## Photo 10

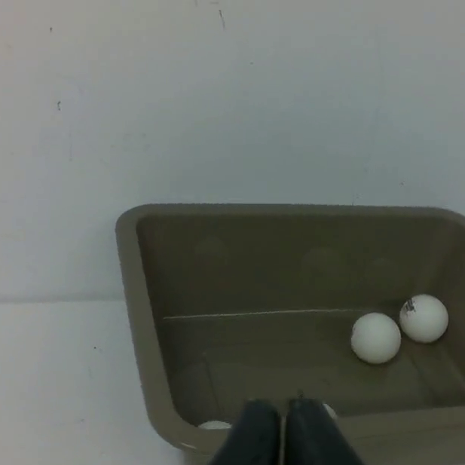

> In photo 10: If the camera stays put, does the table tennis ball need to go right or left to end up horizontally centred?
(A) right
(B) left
B
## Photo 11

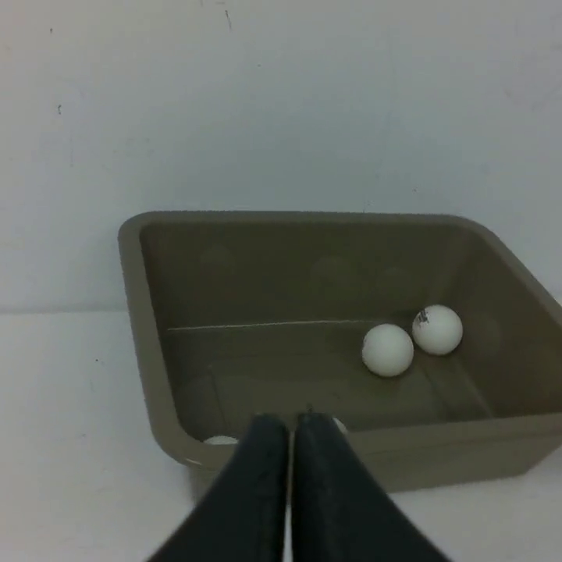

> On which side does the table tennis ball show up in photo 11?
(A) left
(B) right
B
